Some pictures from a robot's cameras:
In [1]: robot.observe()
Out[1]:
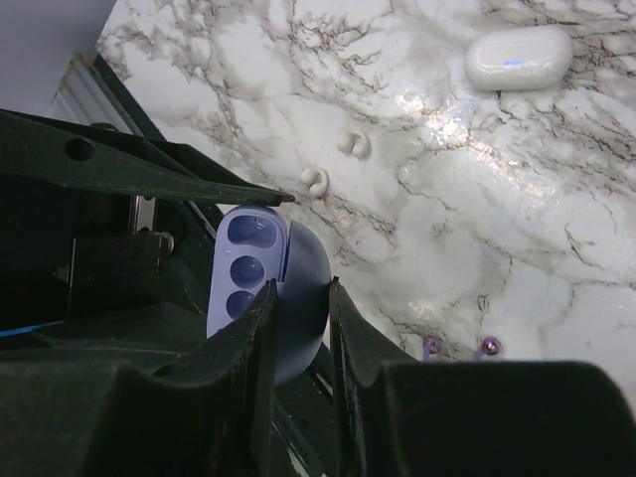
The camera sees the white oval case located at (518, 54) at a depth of 25.6 cm.
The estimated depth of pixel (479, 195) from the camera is 28.6 cm.
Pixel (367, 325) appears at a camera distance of 10.1 cm.
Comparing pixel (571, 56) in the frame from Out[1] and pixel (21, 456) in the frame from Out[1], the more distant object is pixel (571, 56) in the frame from Out[1].
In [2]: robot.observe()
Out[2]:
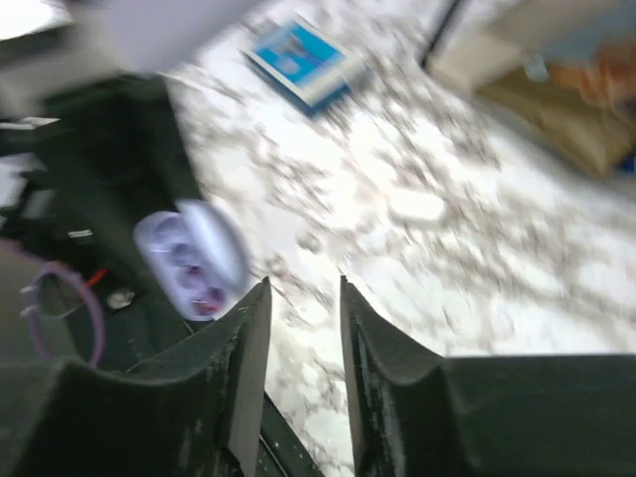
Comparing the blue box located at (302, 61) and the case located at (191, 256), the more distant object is the blue box.
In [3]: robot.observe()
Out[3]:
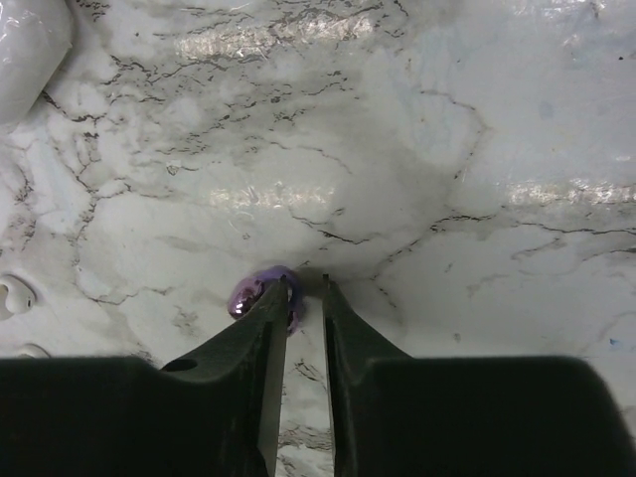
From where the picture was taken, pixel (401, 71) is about 11.3 cm away.
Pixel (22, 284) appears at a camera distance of 20.3 cm.
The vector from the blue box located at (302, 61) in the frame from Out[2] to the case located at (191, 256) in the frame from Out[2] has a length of 42.2 cm.
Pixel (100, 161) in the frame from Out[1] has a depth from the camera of 14.3 cm.
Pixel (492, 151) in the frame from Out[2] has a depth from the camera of 44.2 cm.
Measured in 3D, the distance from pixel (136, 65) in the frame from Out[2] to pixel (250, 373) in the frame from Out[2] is 72.4 cm.
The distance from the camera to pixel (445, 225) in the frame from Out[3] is 12.8 cm.
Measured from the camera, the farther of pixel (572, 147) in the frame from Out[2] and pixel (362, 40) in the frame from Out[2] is pixel (362, 40) in the frame from Out[2].
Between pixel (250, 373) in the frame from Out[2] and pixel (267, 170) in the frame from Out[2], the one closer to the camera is pixel (250, 373) in the frame from Out[2].
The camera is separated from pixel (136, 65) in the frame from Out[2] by 66.5 cm.
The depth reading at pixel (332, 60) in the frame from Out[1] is 35.7 cm.
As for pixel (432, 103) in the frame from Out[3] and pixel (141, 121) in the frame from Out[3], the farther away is pixel (141, 121) in the frame from Out[3].
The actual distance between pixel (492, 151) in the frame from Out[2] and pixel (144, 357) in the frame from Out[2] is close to 45.8 cm.
